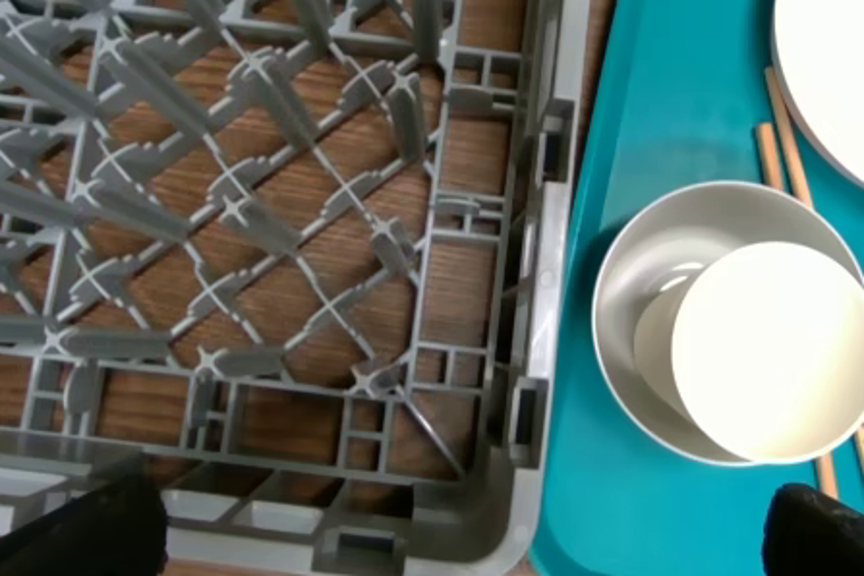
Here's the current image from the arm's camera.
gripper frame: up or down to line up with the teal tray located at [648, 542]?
down

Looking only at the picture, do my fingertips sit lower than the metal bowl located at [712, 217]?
yes

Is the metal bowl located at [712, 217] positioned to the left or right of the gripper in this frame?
right

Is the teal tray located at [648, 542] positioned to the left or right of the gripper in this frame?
right

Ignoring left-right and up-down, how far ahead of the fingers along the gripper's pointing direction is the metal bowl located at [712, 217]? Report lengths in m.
0.21 m

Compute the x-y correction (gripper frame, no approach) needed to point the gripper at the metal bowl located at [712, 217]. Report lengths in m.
0.11 m right, 0.03 m down

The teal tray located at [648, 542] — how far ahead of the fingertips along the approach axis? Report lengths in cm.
14 cm

